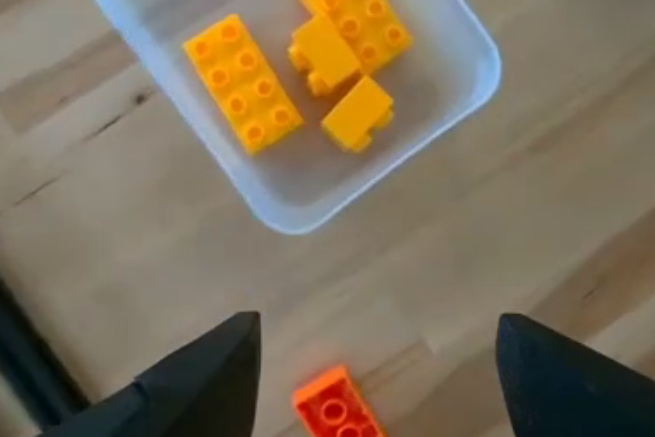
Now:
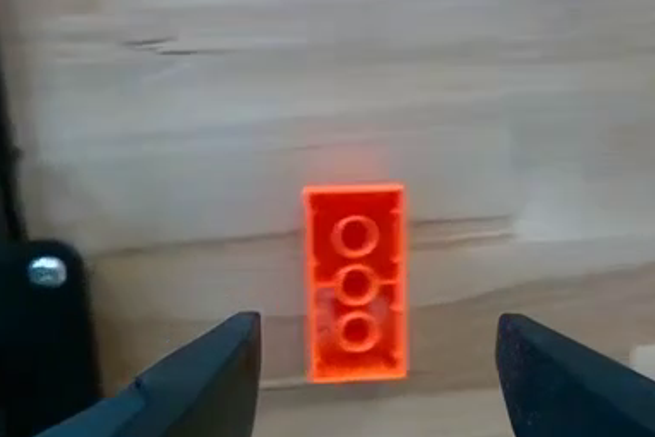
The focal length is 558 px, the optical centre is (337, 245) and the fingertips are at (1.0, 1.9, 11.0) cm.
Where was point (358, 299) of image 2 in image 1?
out of view
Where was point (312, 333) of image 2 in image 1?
out of view
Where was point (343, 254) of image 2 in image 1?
[333, 424]
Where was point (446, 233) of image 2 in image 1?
[386, 372]
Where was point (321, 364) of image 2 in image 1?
out of view
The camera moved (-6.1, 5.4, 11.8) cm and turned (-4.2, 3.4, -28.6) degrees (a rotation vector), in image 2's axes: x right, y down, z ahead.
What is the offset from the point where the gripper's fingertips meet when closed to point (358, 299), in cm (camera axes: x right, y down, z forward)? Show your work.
In image 1: out of view, so can't triangulate
Depth ~ 18.3 cm
Right of the camera = (x - centre x) * depth / focal length = (358 - 337) * 18.3 / 558 = 0.7 cm
Down from the camera = (y - centre y) * depth / focal length = (299 - 245) * 18.3 / 558 = 1.8 cm
From the fingertips = (right, down, depth) - fingertips = (0.7, 1.8, 18.3) - (1.0, 1.9, 11.0) = (-0.3, -0.1, 7.3) cm
Would closing now pinch that exact spot? no
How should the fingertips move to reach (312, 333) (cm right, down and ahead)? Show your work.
In image 1: out of view, so can't triangulate
Depth ~ 18.0 cm
Right of the camera = (x - centre x) * depth / focal length = (312 - 337) * 18.0 / 558 = -0.8 cm
Down from the camera = (y - centre y) * depth / focal length = (333 - 245) * 18.0 / 558 = 2.8 cm
From the fingertips = (right, down, depth) - fingertips = (-0.8, 2.8, 18.0) - (1.0, 1.9, 11.0) = (-1.8, 0.9, 7.0) cm
Would closing now pinch that exact spot? no
